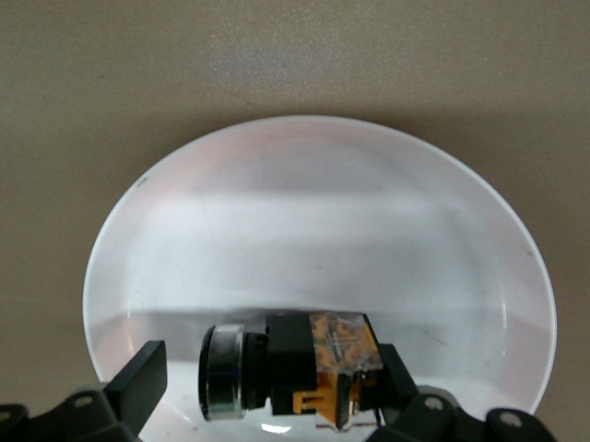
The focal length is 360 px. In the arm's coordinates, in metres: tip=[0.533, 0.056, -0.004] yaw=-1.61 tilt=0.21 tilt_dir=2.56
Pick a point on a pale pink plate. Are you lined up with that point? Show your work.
Pale pink plate: pixel (322, 213)
Spot straight below the gripper: (273, 352)
Gap right in the image ≈ 0.022 m
Gap up in the image ≈ 0.066 m
Image right, in the arm's axes = (cos(yaw), sin(yaw)) = (cos(-1.61), sin(-1.61)) = (-0.039, -0.999)
Image up, in the arm's axes = (-sin(yaw), cos(yaw)) = (0.999, -0.039)
Move = gap right × image right + gap up × image up = 0.022 × (-0.039, -0.999) + 0.066 × (0.999, -0.039) = (0.065, -0.025) m
New position = tip + move = (0.533, 0.056) + (0.065, -0.025) = (0.598, 0.031) m
Length of the move = √(0.065² + (-0.025)²) = 0.070 m
Lined up (within 0.02 m)? 0.070 ≥ 0.02, so no
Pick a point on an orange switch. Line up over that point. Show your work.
Orange switch: pixel (304, 365)
Spot straight below the gripper: (273, 352)
Gap right in the image ≈ 0.017 m
Gap up in the image ≈ 0.020 m (measured in the arm's xy plane; from this camera angle, the point appears below the landing spot)
Image right, in the arm's axes = (cos(yaw), sin(yaw)) = (cos(-1.61), sin(-1.61)) = (-0.039, -0.999)
Image up, in the arm's axes = (-sin(yaw), cos(yaw)) = (0.999, -0.039)
Move = gap right × image right + gap up × image up = 0.017 × (-0.039, -0.999) + 0.020 × (0.999, -0.039) = (0.019, -0.018) m
New position = tip + move = (0.533, 0.056) + (0.019, -0.018) = (0.552, 0.038) m
Length of the move = √(0.019² + (-0.018)²) = 0.026 m
Lined up before the move (within 0.02 m)? 0.026 ≥ 0.02, so no
